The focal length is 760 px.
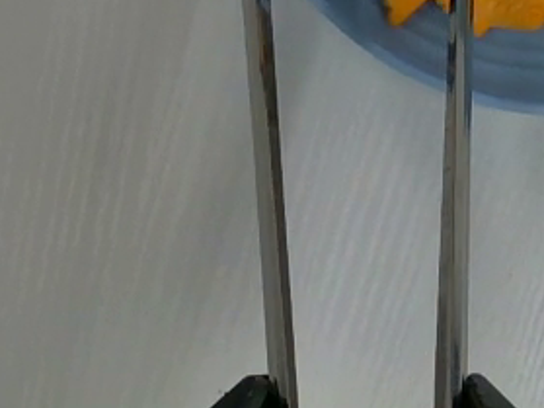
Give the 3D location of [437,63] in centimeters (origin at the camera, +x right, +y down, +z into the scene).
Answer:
(4.9, -4.1, 22.6)

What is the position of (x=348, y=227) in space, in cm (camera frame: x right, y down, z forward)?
(2.5, 0.8, 25.0)

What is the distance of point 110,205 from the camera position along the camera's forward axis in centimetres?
25.6

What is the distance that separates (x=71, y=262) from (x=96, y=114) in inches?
1.93

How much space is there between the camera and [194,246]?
25.5 cm

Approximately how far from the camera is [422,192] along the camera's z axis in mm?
247

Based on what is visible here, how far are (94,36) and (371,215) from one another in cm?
10.3

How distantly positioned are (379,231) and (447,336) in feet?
0.141

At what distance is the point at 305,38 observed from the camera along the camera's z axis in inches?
9.64

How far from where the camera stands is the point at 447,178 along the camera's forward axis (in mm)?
245

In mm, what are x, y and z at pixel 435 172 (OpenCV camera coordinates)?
(53, -10, 246)

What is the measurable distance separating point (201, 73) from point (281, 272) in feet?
0.223

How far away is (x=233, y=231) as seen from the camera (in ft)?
0.831

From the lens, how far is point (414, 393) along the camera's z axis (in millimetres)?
254

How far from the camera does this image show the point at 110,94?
0.826ft

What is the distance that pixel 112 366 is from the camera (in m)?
0.262

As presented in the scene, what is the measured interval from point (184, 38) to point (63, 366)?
0.380 feet

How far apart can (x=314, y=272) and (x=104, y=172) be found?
7.5 centimetres
